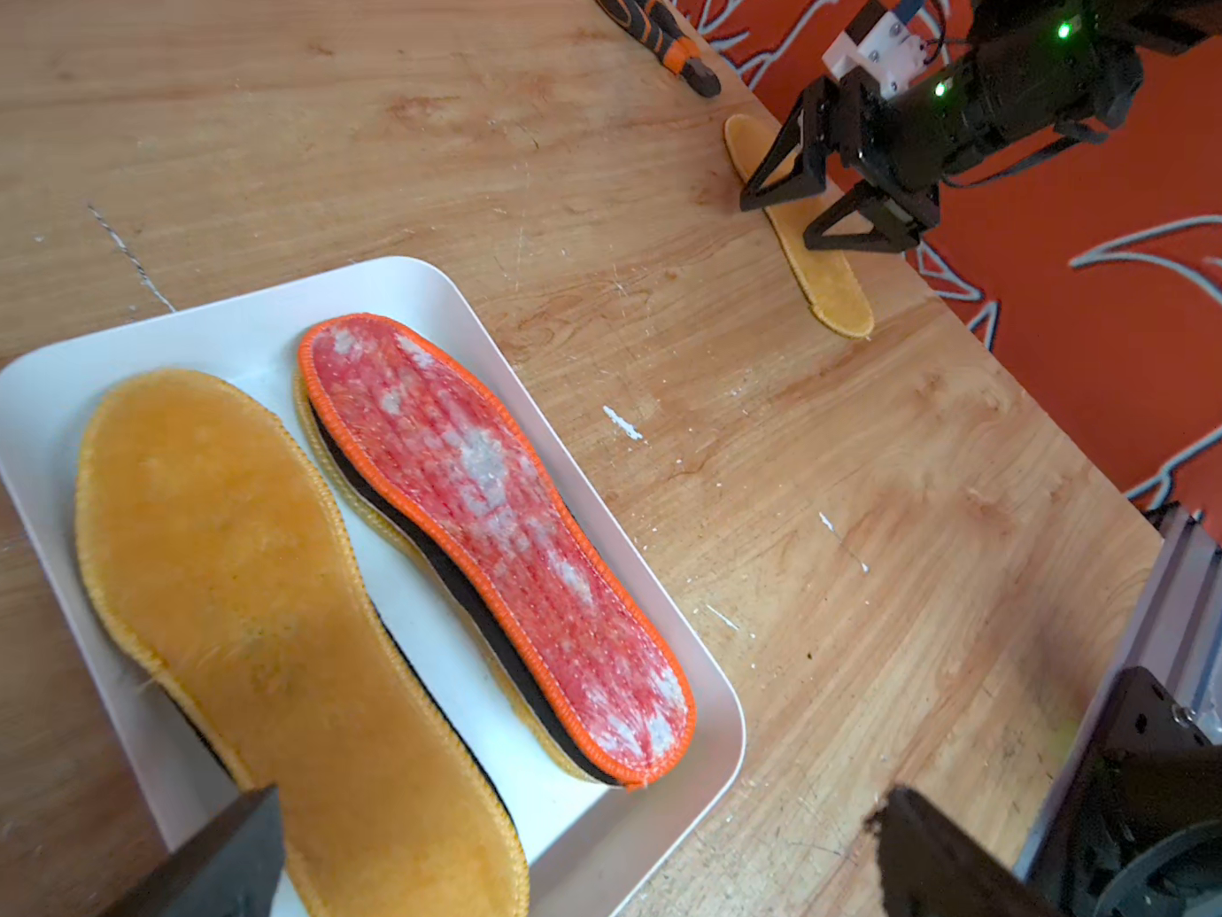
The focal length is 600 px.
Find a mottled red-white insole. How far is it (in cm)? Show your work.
Pixel: (423, 431)
Edges: (335, 320), (681, 753)
Apparent size = sqrt((681 - 335)**2 + (753 - 320)**2) = 554 px
True size ~ 23.5 cm
Depth = focal length * true size / apparent size = 600 * 23.5 / 554 = 25.5 cm
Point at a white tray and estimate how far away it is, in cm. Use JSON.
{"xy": [594, 837], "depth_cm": 23.9}
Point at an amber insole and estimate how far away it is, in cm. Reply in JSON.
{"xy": [217, 564], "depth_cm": 20.7}
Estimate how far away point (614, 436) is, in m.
0.34
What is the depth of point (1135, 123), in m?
0.44
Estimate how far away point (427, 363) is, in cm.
28.5
